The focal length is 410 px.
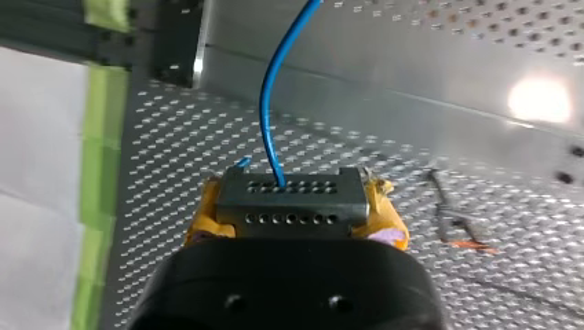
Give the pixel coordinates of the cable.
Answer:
(267,103)

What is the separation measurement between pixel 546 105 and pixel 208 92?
35.5cm

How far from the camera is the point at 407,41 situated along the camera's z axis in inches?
16.51

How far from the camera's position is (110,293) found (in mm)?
588

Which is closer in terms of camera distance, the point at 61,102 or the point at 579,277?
the point at 579,277

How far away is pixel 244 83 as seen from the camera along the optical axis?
1.515 feet

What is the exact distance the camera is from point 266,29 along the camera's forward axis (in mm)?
440

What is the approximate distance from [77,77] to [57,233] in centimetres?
22.5

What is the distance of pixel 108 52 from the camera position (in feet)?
1.566

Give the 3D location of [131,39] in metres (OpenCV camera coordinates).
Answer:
(-0.180, -0.148, 0.468)

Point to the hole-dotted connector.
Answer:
(289, 202)

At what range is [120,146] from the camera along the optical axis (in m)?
0.513

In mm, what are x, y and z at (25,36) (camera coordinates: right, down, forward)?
(-317, -160, 493)

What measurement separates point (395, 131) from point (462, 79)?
3.27 inches

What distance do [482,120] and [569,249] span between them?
0.179 meters

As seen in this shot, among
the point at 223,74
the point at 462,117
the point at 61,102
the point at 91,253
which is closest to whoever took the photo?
the point at 462,117

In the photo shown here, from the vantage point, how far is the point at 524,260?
0.469 m

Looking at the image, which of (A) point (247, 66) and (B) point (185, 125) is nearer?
(A) point (247, 66)

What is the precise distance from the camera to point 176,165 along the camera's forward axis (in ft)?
1.666
